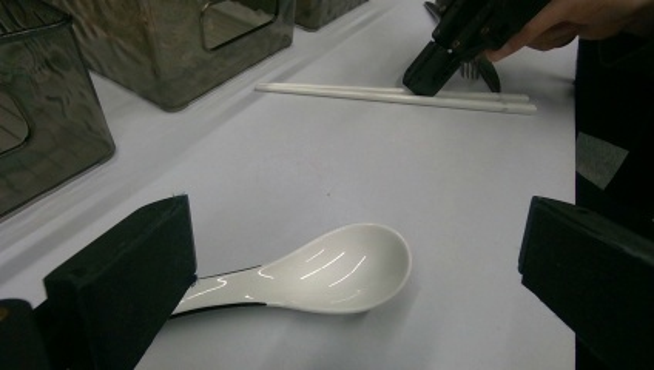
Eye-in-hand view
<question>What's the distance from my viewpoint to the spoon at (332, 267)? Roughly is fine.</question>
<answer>That's 0.17 meters.</answer>
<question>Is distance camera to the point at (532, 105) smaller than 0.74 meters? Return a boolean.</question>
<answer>true</answer>
